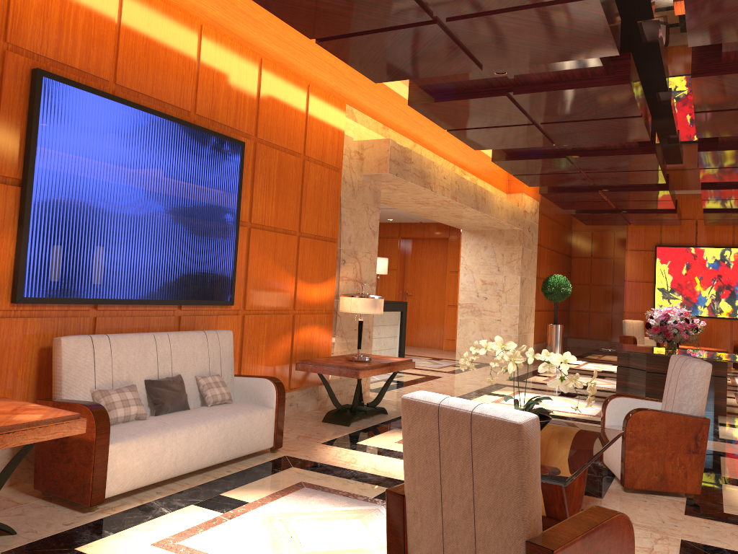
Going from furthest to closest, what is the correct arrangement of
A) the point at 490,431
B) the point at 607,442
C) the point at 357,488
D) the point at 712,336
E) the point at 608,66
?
the point at 712,336 → the point at 608,66 → the point at 357,488 → the point at 607,442 → the point at 490,431

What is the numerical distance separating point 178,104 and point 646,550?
4400mm

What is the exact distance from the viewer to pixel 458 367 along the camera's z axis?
1183 cm

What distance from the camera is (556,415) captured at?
749cm

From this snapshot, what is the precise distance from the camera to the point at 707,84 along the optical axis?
556 centimetres

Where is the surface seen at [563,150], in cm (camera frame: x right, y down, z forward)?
(264, -137, 868)

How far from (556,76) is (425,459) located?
4.48 metres

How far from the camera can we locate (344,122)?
732 centimetres

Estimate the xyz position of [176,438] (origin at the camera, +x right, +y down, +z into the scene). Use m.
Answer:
(-1.24, 1.20, 4.10)

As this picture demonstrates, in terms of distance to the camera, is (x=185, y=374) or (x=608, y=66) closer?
(x=185, y=374)

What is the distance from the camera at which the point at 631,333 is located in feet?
51.3

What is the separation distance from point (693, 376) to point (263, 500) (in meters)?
3.13

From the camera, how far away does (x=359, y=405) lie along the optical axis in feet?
22.3

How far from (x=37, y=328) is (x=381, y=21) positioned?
313 centimetres

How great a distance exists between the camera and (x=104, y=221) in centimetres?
440

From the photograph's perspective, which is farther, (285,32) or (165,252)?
(285,32)

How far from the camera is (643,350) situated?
8.38 metres

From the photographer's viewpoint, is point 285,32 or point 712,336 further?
point 712,336

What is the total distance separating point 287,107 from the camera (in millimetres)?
6342

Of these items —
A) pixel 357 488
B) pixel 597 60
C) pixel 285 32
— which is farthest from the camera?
pixel 285 32

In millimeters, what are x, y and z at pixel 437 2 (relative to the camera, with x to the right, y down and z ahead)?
(457, -1669, 4285)

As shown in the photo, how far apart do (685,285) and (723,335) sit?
1.43 metres

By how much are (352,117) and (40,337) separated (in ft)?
14.8
